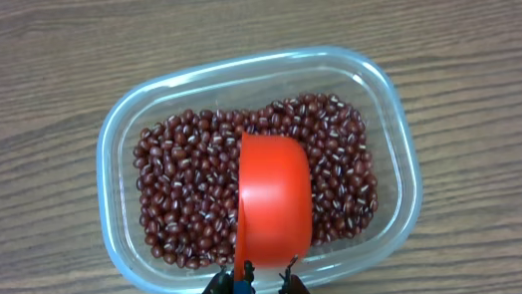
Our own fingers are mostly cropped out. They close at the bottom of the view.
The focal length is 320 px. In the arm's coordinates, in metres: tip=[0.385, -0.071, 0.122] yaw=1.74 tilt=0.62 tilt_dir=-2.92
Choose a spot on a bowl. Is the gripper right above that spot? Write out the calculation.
Bowl: at (238, 83)
Spot straight below the gripper: (271, 258)
Offset right in the picture ≈ -0.017 m
Offset up in the picture ≈ 0.097 m
Picture right, in the arm's axes = (cos(yaw), sin(yaw)) = (cos(1.74), sin(1.74)) = (-0.168, 0.986)
Picture up, in the arm's axes = (-sin(yaw), cos(yaw)) = (-0.986, -0.168)
Move = offset right × picture right + offset up × picture up = -0.017 × (-0.168, 0.986) + 0.097 × (-0.986, -0.168) = (-0.093, -0.033) m
Target = tip + move = (0.385, -0.071) + (-0.093, -0.033) = (0.292, -0.104) m
Length of the move = √((-0.093)² + (-0.033)²) = 0.099 m
Lined up (within 0.02 m)? 0.099 ≥ 0.02, so no
